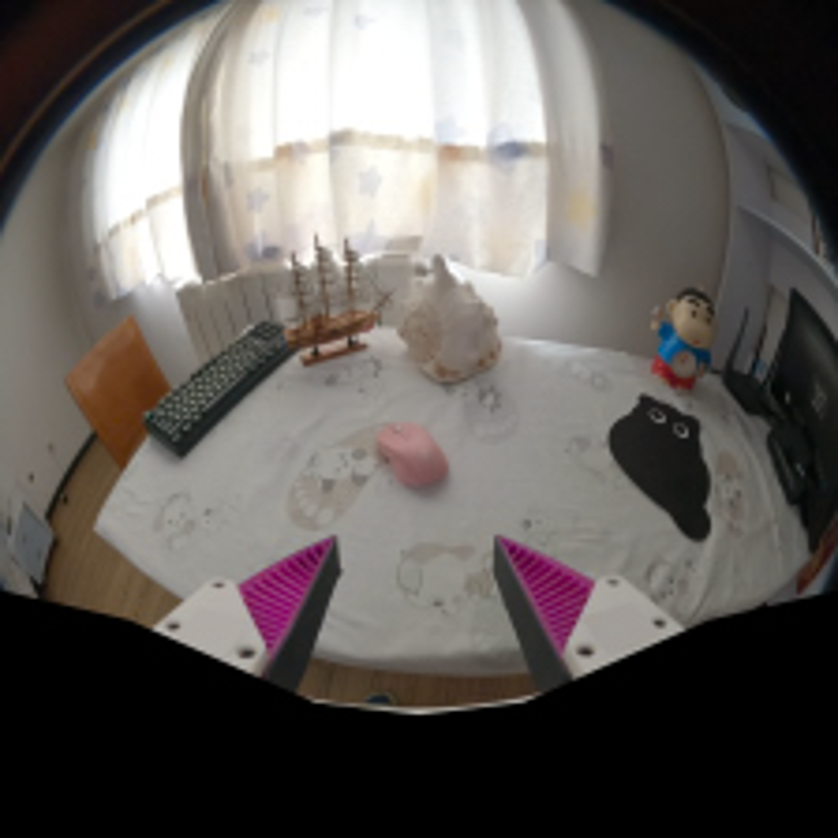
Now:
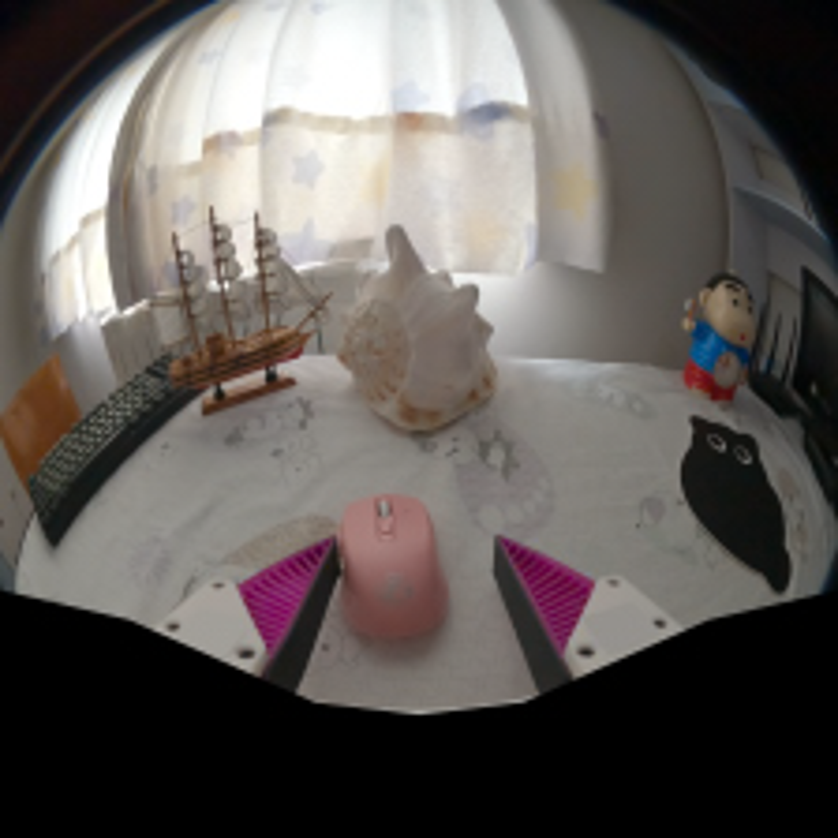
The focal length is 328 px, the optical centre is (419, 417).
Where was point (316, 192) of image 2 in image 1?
[376, 200]
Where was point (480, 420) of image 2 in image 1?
[483, 378]
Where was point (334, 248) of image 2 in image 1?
[391, 242]
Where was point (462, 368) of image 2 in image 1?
[473, 347]
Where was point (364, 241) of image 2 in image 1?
[414, 238]
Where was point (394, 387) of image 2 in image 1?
[433, 355]
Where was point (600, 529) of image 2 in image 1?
[540, 446]
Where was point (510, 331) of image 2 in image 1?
[519, 317]
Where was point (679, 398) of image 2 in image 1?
[637, 379]
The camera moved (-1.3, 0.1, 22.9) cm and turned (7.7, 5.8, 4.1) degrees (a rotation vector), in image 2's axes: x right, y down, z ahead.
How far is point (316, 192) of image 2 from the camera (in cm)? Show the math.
Same point in image 1: (376, 200)
Lens distortion: too large to triangulate
Estimated depth ~ 49.3 cm
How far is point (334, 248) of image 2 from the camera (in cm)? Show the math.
Same point in image 1: (391, 242)
Lens distortion: too large to triangulate
Estimated depth ~ 58.8 cm
